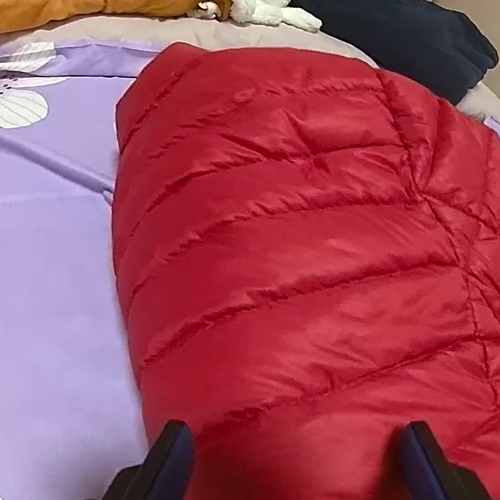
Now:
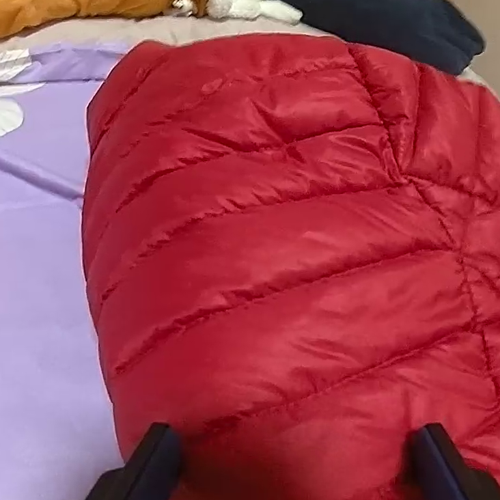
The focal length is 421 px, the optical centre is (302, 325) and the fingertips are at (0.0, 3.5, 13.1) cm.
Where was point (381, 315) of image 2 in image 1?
[396, 321]
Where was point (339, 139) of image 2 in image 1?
[363, 155]
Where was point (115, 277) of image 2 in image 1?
[146, 273]
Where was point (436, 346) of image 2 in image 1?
[443, 352]
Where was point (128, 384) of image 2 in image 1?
[156, 375]
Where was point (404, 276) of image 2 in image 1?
[417, 287]
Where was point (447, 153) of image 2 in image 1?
[458, 178]
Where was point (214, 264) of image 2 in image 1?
[242, 265]
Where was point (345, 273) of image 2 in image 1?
[364, 280]
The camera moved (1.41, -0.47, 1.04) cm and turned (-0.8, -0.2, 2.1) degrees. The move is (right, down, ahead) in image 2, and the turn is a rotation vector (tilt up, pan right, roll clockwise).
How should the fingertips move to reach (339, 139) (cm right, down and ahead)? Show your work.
Same point in image 1: (363, 155)
Lens distortion: too large to triangulate
Estimated depth ≈ 15.2 cm
Right of the camera ≈ 1.4 cm
Down from the camera ≈ -7.2 cm
Offset = (right, down, depth) − fingertips = (1.4, -7.2, 15.2) − (0.0, 3.5, 13.1) = (1.4, -10.7, 2.1) cm
Between the fingers? no
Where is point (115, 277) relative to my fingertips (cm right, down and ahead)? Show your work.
Same point in image 1: (146, 273)
Lens distortion: too large to triangulate
Estimated depth ≈ 14.7 cm
Right of the camera ≈ -7.1 cm
Down from the camera ≈ -1.8 cm
Offset = (right, down, depth) − fingertips = (-7.1, -1.8, 14.7) − (0.0, 3.5, 13.1) = (-7.1, -5.3, 1.6) cm
Between the fingers? no
